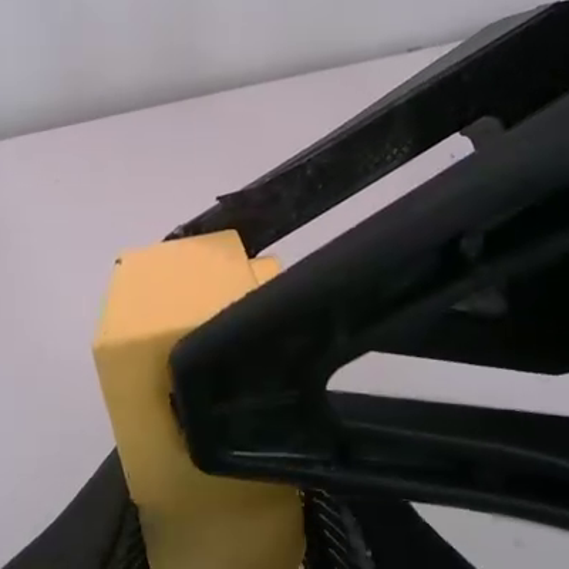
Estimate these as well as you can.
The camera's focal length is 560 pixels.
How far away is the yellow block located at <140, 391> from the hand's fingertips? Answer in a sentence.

The yellow block located at <140, 391> is located 0.039 m from the end effector's fingertips.

